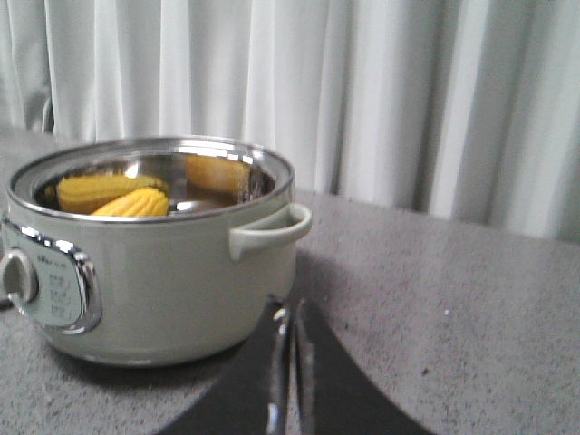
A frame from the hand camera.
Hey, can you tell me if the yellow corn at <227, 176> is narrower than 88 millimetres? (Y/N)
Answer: Y
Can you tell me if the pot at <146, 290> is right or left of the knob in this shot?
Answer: right
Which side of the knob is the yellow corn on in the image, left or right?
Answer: right
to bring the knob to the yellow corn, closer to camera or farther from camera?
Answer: farther
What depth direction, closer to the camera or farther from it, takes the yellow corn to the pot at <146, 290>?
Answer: closer
